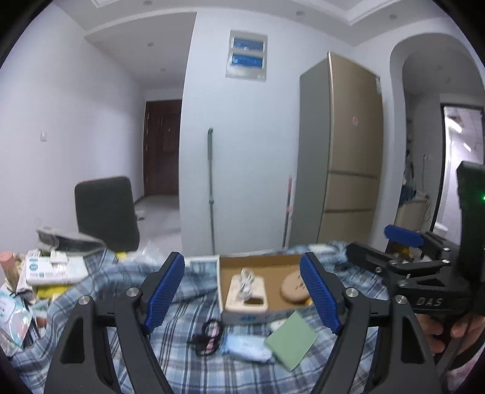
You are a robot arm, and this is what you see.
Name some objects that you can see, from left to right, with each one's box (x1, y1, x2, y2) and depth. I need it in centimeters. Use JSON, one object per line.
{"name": "black chair", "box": [75, 177, 140, 252], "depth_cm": 79.2}
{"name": "brown door", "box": [144, 100, 182, 196], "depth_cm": 344.6}
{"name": "cardboard box", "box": [217, 255, 310, 324], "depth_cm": 46.1}
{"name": "white box", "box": [217, 252, 312, 325], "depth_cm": 27.7}
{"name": "light blue packet", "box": [221, 334, 274, 363], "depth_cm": 21.5}
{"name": "white cable", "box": [239, 268, 254, 301], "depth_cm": 38.0}
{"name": "round wooden object", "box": [280, 270, 310, 304], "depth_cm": 35.5}
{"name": "refrigerator", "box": [288, 52, 383, 246], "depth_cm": 105.9}

